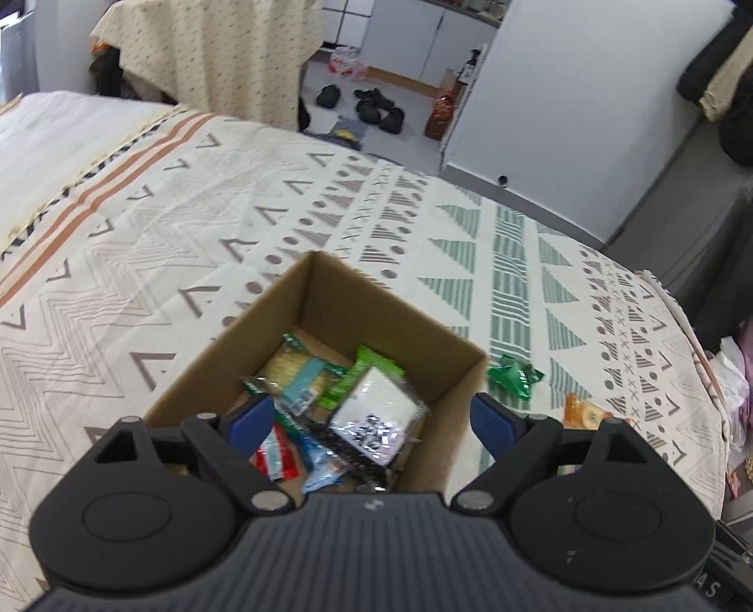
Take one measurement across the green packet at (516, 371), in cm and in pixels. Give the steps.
Physical size ≈ 3.2 cm
Edges: (505, 389), (523, 361)
Apparent size = √((523 − 505)² + (389 − 361)²) = 33 px
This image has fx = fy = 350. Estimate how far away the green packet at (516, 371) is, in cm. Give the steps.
Depth = focal length × physical size ÷ apparent size = 350 × 3.2 ÷ 33 = 33.9 cm
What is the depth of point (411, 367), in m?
0.277
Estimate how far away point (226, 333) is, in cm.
19.0
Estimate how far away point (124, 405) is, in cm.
22.9
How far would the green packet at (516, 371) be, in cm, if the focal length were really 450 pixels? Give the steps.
Depth = focal length × physical size ÷ apparent size = 450 × 3.2 ÷ 33 = 43.6 cm
